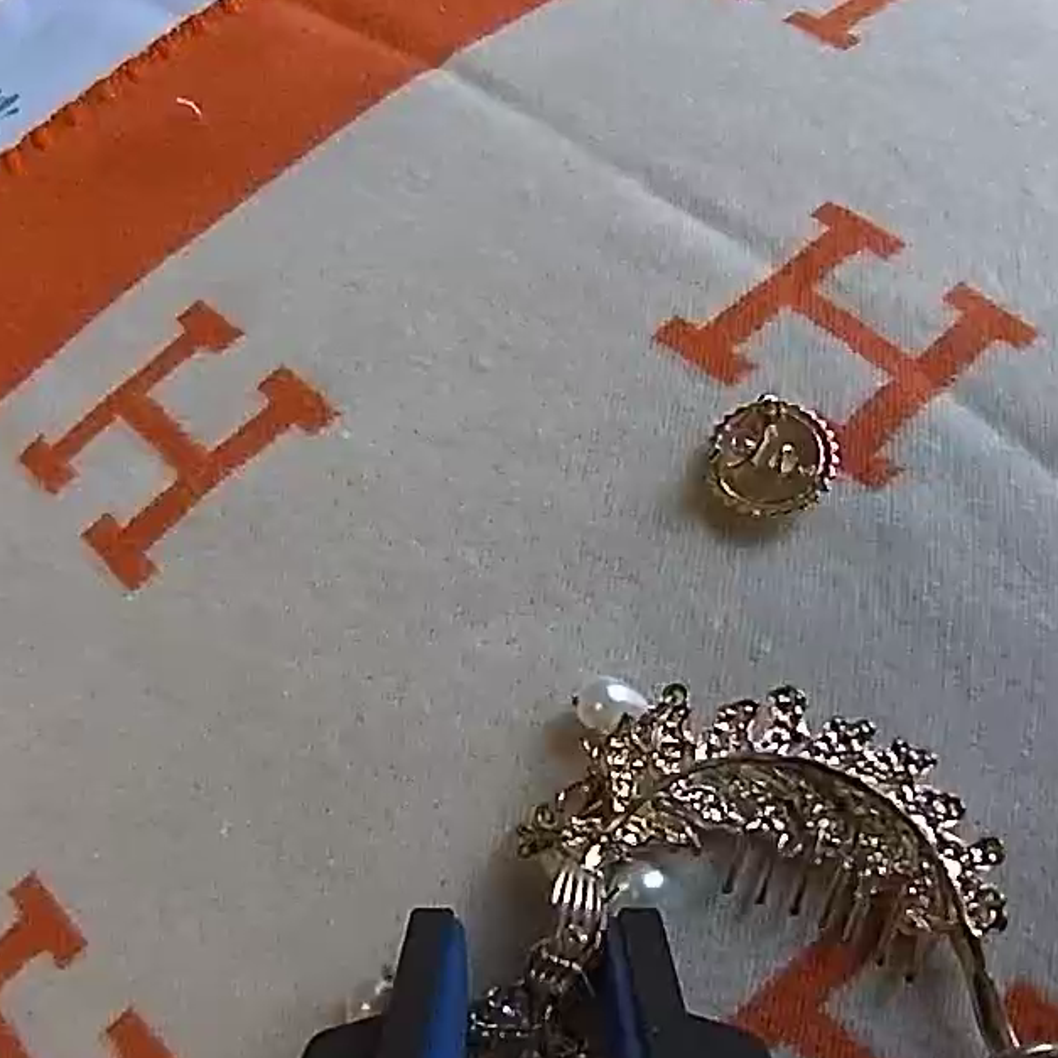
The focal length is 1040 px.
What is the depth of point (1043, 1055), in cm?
11.6
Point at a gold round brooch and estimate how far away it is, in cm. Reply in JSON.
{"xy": [768, 458], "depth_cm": 14.6}
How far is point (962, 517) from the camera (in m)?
0.141
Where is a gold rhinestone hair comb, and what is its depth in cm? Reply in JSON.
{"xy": [777, 837], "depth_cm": 13.1}
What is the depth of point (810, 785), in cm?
13.2
